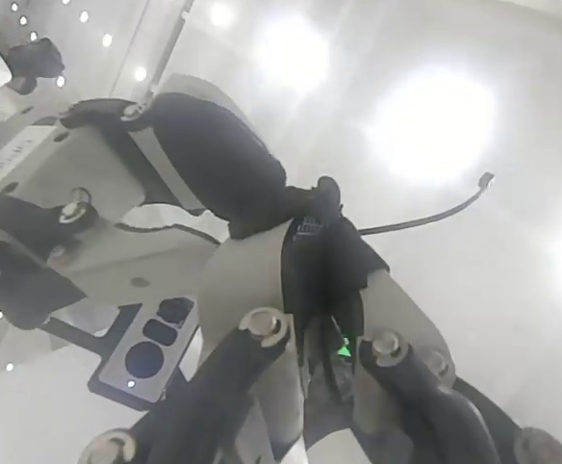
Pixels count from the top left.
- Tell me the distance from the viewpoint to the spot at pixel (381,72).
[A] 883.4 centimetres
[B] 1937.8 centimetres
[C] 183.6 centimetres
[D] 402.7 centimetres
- [D]
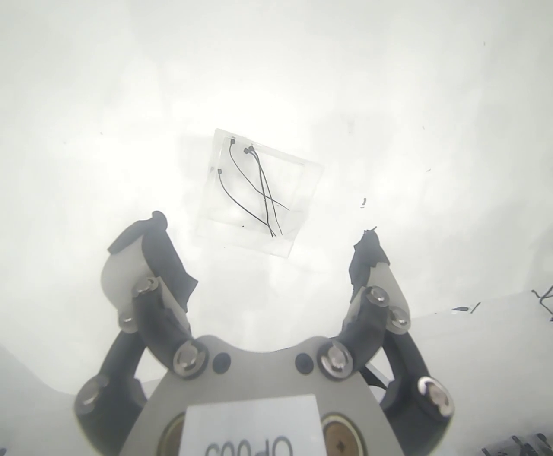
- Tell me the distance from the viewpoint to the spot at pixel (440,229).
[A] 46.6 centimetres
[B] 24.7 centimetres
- [B]
